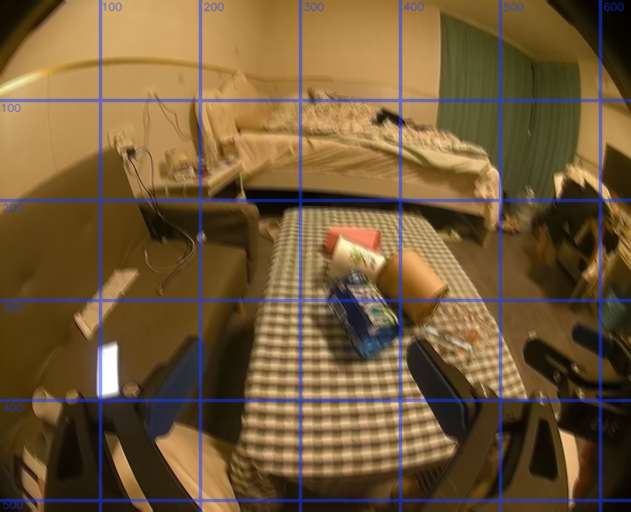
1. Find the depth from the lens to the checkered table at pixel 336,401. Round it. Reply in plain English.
Looking through the camera, the checkered table at pixel 336,401 is about 10 inches away.
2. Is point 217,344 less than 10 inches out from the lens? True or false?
false
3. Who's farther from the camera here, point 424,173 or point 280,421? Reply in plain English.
When point 424,173 and point 280,421 are compared by camera distance, the farther is point 424,173.
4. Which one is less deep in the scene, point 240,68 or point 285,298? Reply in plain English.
Measured from the camera, the closer of point 240,68 and point 285,298 is point 285,298.
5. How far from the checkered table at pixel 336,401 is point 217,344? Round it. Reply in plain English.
The 3D distance between point 217,344 and the checkered table at pixel 336,401 comes to 19 inches.
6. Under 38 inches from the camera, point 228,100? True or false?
false
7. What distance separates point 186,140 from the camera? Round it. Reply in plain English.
Seen from the camera, point 186,140 lies at a depth of 48 inches.
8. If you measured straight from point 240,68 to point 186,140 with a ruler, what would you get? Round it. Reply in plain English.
A straight line from point 240,68 to point 186,140 would be 45 inches long.
